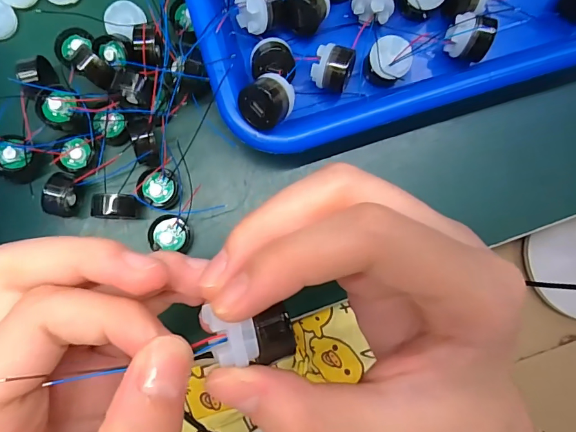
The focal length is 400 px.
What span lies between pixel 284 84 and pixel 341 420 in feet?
0.430

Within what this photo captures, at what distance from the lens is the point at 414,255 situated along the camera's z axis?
98mm

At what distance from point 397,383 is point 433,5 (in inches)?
7.23

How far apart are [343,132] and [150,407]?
14.2cm

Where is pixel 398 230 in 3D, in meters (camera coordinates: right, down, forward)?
(0.027, 0.003, 0.098)

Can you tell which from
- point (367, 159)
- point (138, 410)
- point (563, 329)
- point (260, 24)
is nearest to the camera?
point (138, 410)

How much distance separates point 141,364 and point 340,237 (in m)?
0.057

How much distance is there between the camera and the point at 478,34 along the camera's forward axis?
19.9cm

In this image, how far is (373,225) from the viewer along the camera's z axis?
0.097 meters

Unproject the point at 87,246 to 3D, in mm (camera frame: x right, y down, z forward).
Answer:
(-55, 8, 108)

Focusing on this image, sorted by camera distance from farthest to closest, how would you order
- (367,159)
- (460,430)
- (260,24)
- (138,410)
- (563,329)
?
(563,329) → (367,159) → (260,24) → (460,430) → (138,410)

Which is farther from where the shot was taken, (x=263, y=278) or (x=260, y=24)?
(x=260, y=24)

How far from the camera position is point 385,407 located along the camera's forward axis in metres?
0.114

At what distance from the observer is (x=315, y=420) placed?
0.105m

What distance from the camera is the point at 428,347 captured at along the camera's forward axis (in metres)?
0.119

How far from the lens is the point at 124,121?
0.205 m

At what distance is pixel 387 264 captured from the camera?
0.097 meters

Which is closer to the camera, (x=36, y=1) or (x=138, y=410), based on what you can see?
(x=138, y=410)

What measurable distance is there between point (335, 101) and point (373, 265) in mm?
142

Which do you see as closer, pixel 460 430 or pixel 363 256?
pixel 363 256

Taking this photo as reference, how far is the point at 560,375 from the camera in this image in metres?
1.121

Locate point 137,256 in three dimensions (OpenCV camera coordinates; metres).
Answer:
(-0.042, 0.011, 0.111)

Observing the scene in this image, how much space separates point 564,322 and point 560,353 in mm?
122
